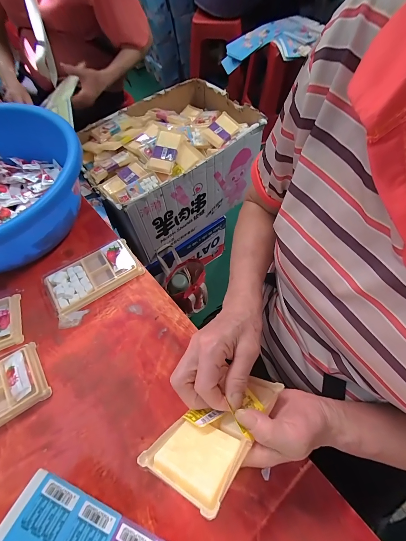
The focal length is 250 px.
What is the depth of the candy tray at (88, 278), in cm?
39.3
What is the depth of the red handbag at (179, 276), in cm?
94.9
